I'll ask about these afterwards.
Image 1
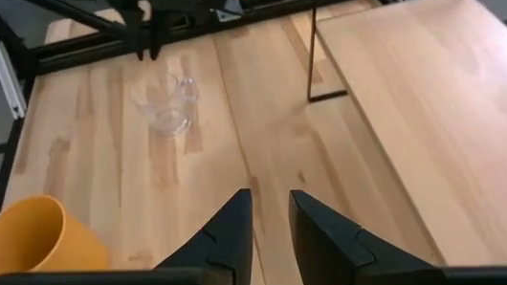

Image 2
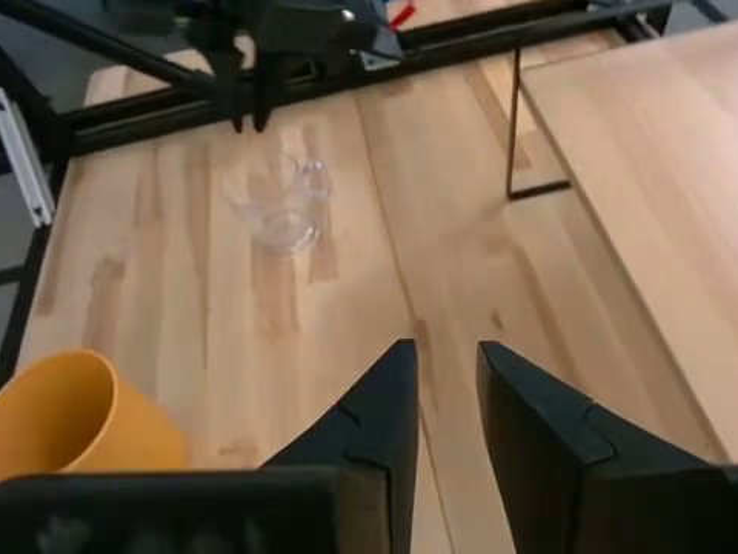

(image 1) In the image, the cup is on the left.
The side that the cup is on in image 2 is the left.
